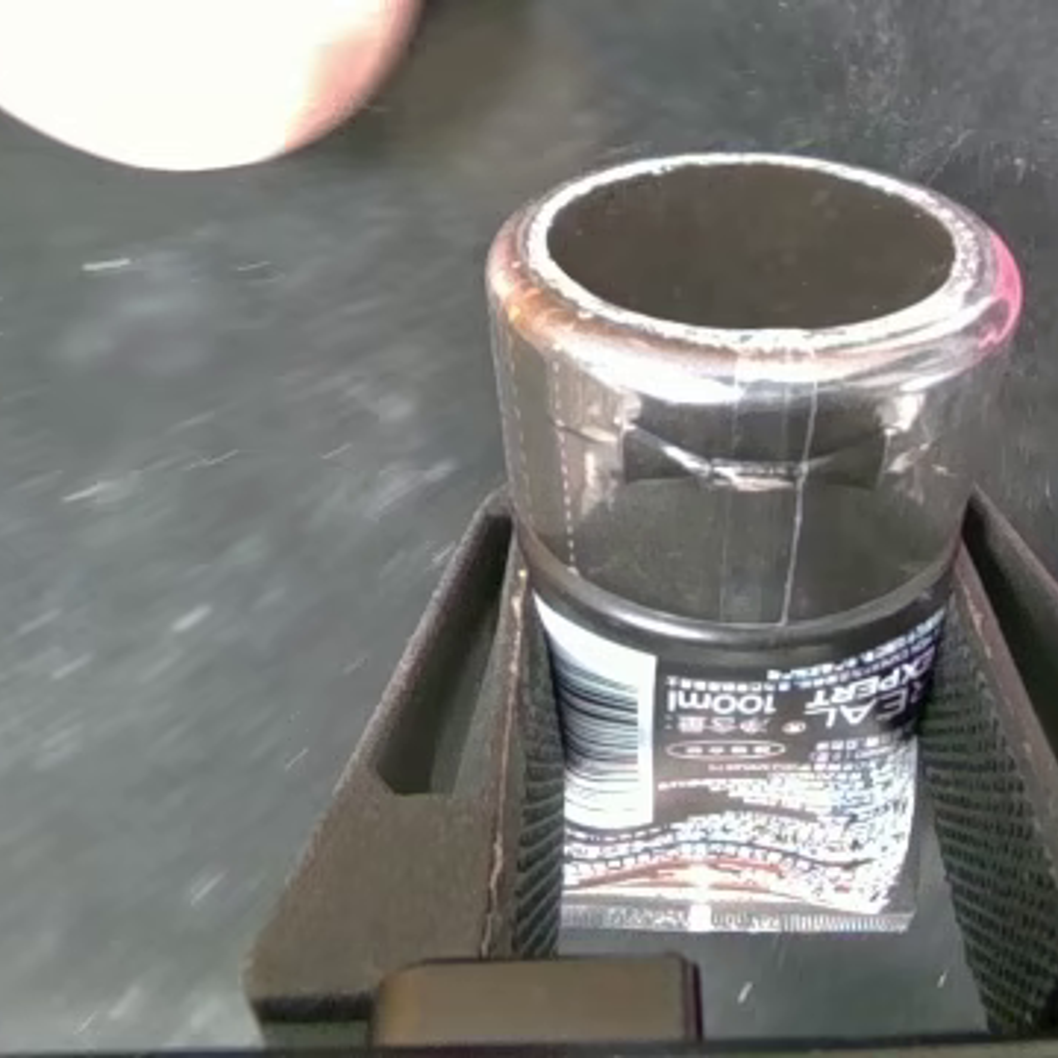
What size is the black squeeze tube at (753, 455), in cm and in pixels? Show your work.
True span ≈ 8.6 cm
Endpoints: (753, 157), (753, 930)
Apparent span = 930 - 157 = 773 px
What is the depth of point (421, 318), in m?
0.167
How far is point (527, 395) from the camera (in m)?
0.083
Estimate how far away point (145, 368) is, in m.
0.172
